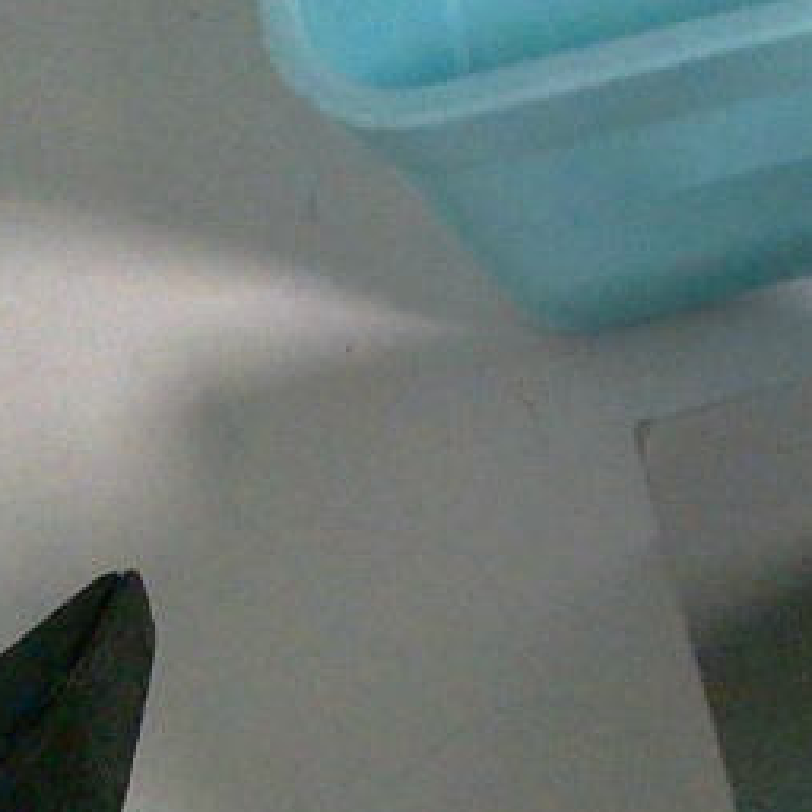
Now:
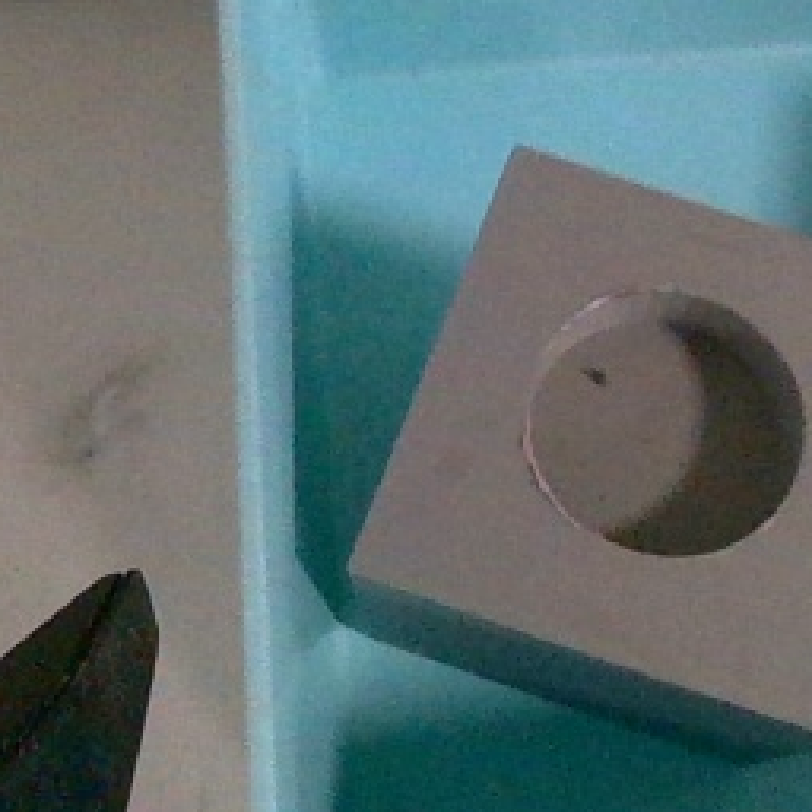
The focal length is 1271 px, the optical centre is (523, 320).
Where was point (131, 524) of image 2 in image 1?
out of view
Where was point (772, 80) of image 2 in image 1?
out of view
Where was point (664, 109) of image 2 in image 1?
out of view
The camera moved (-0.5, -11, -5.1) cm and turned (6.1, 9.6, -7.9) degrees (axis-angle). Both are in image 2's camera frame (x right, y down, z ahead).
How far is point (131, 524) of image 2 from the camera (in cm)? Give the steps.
Same point in image 1: out of view, so can't triangulate
Depth ≈ 29.8 cm
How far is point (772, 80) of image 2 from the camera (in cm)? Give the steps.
Same point in image 1: out of view, so can't triangulate
Depth ≈ 36.3 cm
